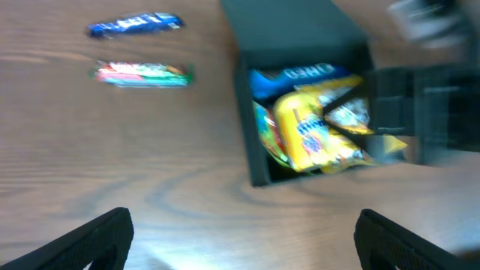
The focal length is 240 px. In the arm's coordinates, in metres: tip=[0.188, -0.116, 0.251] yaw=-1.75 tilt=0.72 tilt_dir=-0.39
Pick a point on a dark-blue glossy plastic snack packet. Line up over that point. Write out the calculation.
Dark-blue glossy plastic snack packet: at (152, 22)
Going straight down, the gripper lands at: (207, 203)
Gap right in the image ≈ -0.096 m
Gap up in the image ≈ 0.264 m
Image right, in the arm's axes = (cos(yaw), sin(yaw)) = (cos(-1.75), sin(-1.75)) = (-0.178, -0.984)
Image up, in the arm's axes = (-sin(yaw), cos(yaw)) = (0.984, -0.178)
Move = gap right × image right + gap up × image up = -0.096 × (-0.178, -0.984) + 0.264 × (0.984, -0.178) = (0.277, 0.047) m
Target = tip + move = (0.188, -0.116) + (0.277, 0.047) = (0.465, -0.069) m
Length of the move = √(0.277² + 0.047²) = 0.281 m
Lined up before the move (within 0.02 m)? 0.281 ≥ 0.02, so no
